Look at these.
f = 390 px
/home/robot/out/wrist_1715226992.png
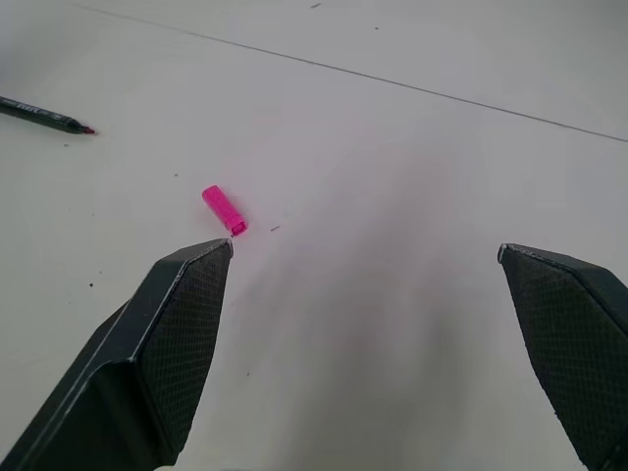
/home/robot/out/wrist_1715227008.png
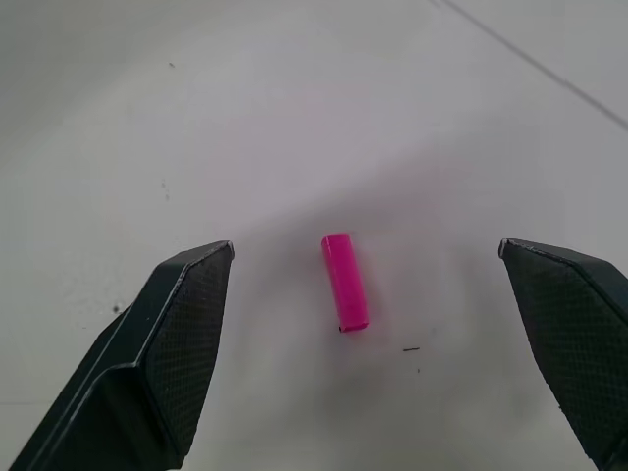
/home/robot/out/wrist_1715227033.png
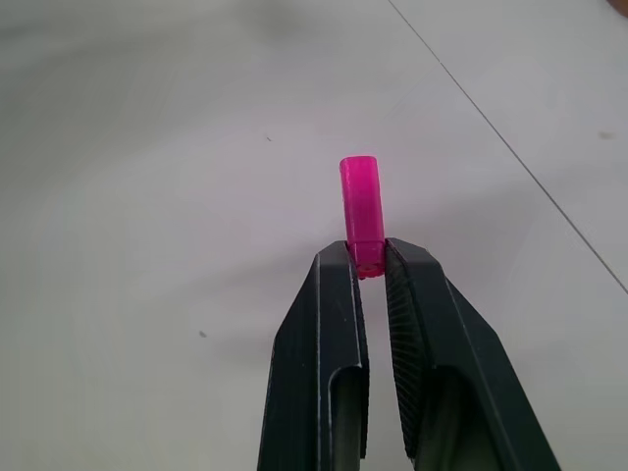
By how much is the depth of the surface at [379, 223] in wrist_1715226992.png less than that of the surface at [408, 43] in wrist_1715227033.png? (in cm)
9.0 centimetres

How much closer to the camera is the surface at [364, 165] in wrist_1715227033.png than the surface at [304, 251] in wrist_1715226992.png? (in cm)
8.3 centimetres

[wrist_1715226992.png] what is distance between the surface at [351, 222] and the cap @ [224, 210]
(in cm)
About 6.3 centimetres

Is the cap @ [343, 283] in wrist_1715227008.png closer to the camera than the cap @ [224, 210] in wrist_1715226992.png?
Yes

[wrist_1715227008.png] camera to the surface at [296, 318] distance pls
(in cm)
About 12.3 centimetres

